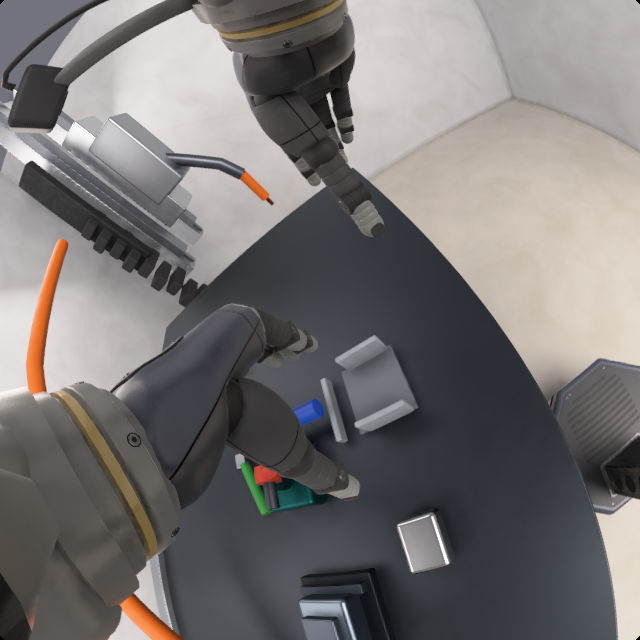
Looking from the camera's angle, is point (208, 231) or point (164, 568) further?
point (208, 231)

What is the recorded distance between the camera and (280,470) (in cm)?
10.5

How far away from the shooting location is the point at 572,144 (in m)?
1.06

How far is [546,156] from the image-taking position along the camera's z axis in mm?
1185

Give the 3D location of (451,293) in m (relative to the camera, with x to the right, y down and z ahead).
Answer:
(0.243, -0.049, 0.459)

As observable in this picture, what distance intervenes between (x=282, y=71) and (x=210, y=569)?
0.88 meters

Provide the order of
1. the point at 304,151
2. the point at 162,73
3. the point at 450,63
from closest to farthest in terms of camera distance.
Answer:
1. the point at 304,151
2. the point at 162,73
3. the point at 450,63

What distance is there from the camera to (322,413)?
1.517 ft

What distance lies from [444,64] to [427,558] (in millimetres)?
2908

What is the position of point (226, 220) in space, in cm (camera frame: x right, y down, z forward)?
(-83.5, -88.9, 221.4)

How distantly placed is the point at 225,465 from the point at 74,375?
1617 millimetres

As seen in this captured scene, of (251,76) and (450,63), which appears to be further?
(450,63)

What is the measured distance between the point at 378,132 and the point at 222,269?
6.441ft

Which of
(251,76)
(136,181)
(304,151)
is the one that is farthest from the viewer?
(136,181)

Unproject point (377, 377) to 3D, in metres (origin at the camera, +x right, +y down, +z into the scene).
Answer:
(0.101, 0.101, 0.463)

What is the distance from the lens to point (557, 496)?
0.683ft

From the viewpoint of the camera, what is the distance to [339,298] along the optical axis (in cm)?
62.2

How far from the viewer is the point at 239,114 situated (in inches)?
61.49

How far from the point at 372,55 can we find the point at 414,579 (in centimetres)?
267.2

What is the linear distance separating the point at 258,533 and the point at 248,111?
2.34 meters

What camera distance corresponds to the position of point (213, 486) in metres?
0.57

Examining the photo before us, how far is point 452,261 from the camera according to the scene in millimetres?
1360

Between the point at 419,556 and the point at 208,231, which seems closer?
the point at 419,556
